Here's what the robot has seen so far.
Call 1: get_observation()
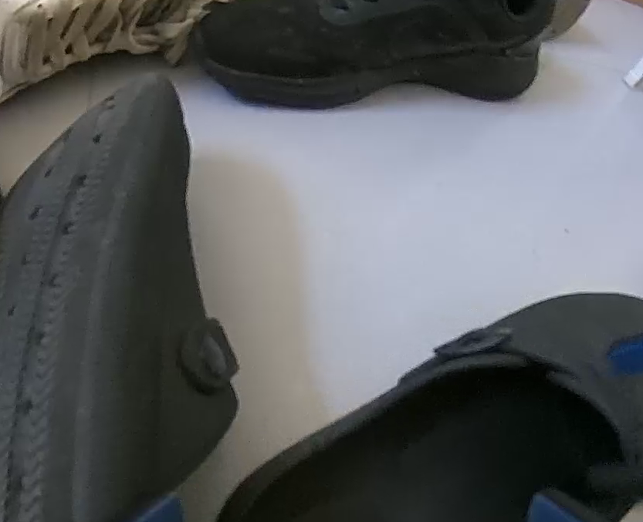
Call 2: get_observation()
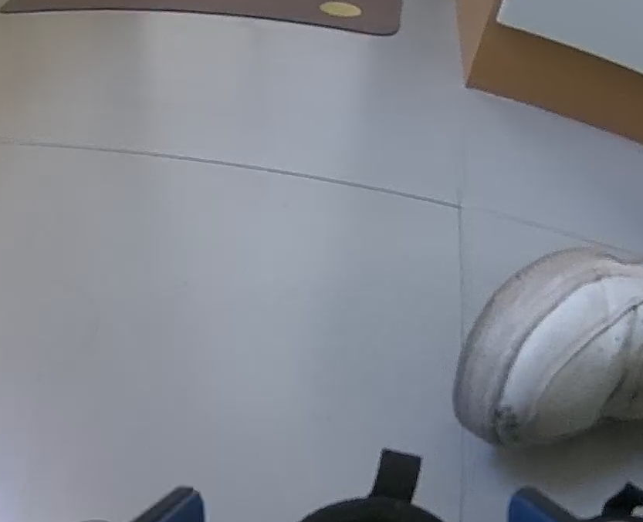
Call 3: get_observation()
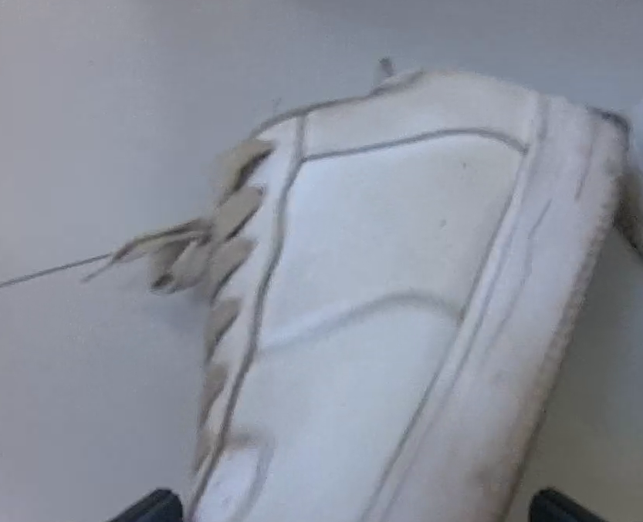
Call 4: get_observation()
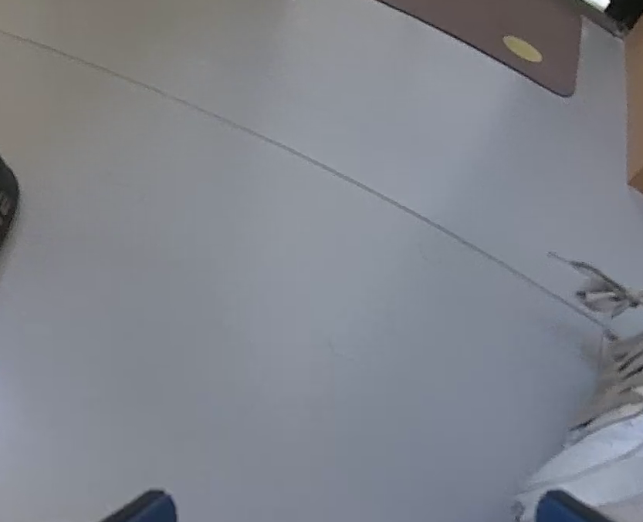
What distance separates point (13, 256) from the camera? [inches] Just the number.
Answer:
12.6
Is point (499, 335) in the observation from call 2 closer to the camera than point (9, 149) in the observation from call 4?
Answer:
Yep
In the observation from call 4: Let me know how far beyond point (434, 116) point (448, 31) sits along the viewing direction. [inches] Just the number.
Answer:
4.7
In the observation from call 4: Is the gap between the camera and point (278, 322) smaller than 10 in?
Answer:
Nope
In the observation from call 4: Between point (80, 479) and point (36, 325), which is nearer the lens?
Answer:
point (80, 479)
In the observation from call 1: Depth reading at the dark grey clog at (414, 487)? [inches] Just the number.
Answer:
8.7
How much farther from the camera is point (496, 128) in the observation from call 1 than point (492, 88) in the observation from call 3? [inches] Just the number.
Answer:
10.0
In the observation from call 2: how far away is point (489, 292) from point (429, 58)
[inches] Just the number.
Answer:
14.8
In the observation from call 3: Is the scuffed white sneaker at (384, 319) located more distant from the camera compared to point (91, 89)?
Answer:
Nope
